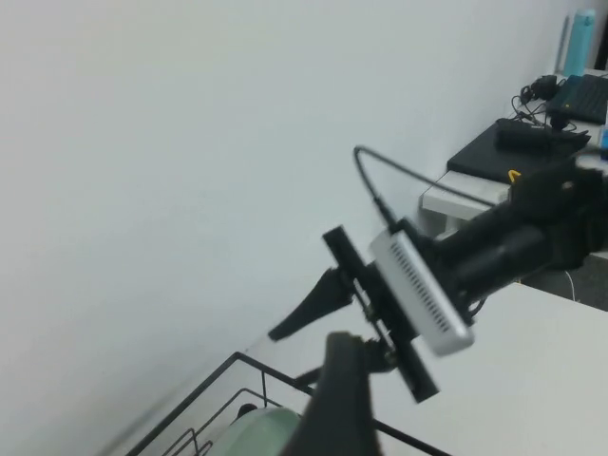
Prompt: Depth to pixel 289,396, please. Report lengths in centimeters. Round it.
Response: Around 81 cm.

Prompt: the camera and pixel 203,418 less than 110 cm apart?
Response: Yes

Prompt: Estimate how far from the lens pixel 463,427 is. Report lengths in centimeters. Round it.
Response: Depth: 75 cm.

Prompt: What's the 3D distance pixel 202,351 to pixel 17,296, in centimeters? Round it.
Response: My estimate is 31 cm.

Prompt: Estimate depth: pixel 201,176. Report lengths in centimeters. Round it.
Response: It's 69 cm away.

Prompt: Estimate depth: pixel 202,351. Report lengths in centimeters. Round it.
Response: Roughly 80 cm from the viewpoint.

